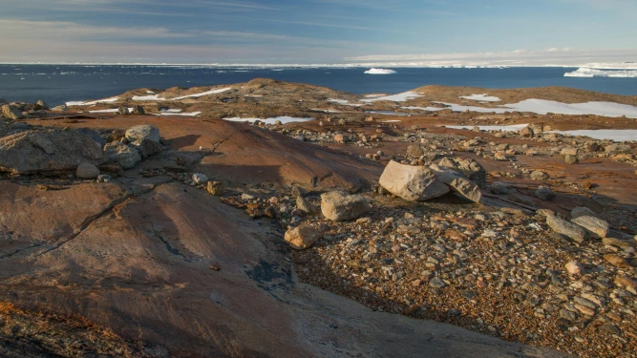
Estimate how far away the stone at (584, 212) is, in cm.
603.5
